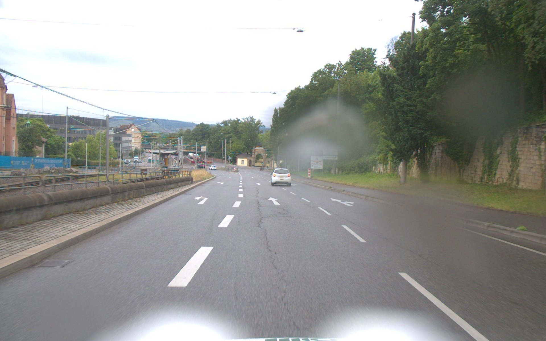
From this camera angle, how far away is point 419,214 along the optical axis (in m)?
15.4

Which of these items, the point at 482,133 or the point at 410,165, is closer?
the point at 482,133

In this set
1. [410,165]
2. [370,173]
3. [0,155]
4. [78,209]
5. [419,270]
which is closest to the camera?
[419,270]

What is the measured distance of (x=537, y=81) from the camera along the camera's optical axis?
81.7ft

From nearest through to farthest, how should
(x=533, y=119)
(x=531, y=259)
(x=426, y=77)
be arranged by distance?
1. (x=531, y=259)
2. (x=533, y=119)
3. (x=426, y=77)

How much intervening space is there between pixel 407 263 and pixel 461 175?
21.7 m

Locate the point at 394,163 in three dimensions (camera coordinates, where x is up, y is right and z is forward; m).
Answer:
(0.35, 10.69, 41.94)

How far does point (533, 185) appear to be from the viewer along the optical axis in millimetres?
22145

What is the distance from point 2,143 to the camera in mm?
78183

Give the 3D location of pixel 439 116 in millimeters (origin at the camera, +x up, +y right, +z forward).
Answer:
(2734, 9041, 25570)

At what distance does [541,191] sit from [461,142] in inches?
290

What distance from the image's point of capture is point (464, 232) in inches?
431

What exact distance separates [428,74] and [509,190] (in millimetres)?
10587

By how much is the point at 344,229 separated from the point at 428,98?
58.6 feet

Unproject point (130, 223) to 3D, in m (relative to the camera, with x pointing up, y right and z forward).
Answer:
(-1.37, -3.78, 11.81)

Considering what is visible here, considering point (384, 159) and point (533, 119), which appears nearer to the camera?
point (533, 119)

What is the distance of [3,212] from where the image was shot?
927 cm

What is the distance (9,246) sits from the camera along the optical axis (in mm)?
7631

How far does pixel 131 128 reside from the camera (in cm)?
4910

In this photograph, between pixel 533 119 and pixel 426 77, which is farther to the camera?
pixel 426 77

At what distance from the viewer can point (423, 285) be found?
609cm

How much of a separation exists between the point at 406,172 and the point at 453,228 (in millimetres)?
21671

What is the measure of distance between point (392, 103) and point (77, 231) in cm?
2382
